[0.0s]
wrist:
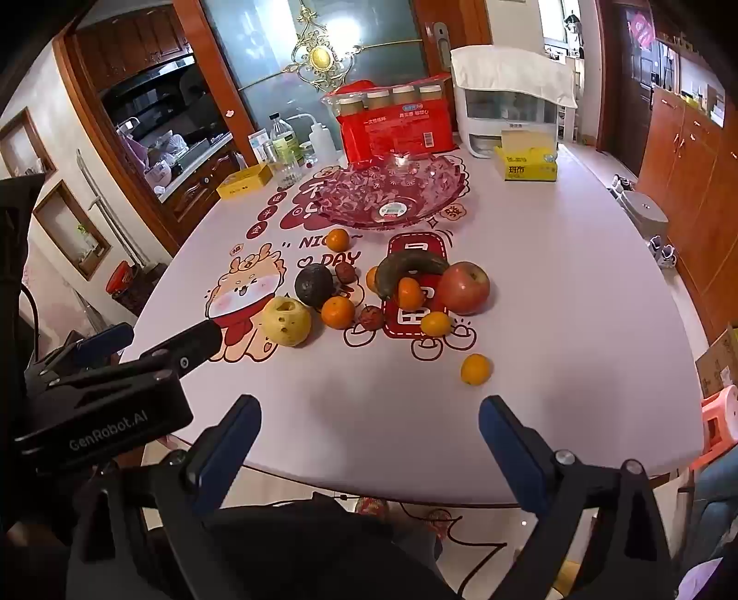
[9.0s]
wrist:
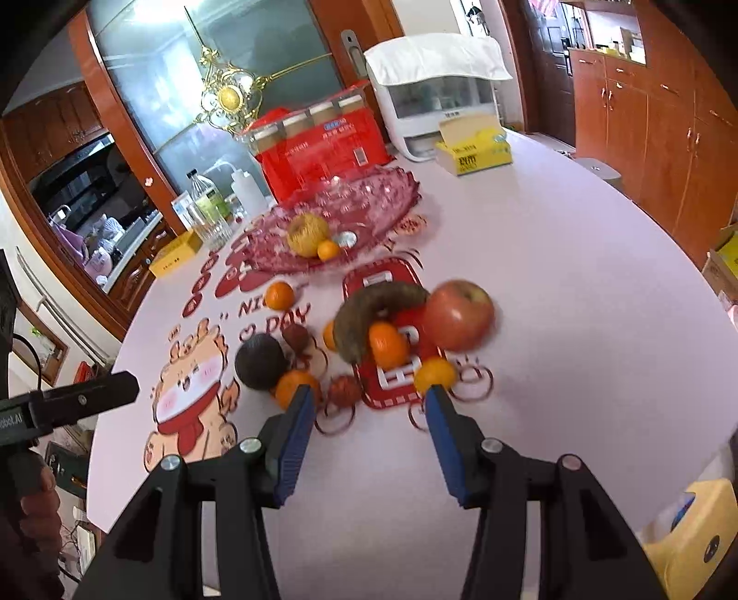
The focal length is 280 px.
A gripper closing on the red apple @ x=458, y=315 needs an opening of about 6.4 centimeters.
